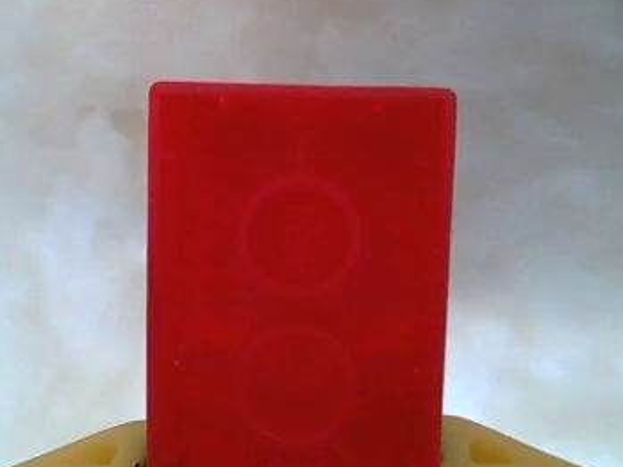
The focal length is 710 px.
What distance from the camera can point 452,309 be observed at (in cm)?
15.7

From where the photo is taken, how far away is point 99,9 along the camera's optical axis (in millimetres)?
156

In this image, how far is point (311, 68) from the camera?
0.155m

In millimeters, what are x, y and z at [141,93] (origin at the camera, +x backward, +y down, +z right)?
(-157, -32, -39)

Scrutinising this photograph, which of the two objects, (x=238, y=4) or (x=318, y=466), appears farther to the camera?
(x=238, y=4)

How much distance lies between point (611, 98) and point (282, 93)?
10.5cm

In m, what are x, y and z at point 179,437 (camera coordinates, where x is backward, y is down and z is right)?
(-0.075, 0.021, -0.014)

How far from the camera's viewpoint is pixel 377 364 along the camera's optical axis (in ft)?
0.241

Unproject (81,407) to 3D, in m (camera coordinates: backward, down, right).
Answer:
(-0.163, 0.040, -0.054)

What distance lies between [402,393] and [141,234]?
100mm

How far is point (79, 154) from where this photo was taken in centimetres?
15.9

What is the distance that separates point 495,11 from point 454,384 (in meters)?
0.082

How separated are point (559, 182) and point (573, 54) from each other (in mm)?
28

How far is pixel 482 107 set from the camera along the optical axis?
6.03 inches

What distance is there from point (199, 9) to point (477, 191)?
74 millimetres

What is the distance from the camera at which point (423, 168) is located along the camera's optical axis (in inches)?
2.80

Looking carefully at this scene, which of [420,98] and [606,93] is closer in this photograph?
[420,98]

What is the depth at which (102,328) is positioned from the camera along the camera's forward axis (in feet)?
0.531

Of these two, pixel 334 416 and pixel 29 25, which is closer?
pixel 334 416

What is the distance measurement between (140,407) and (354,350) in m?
0.103

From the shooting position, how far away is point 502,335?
0.157 m
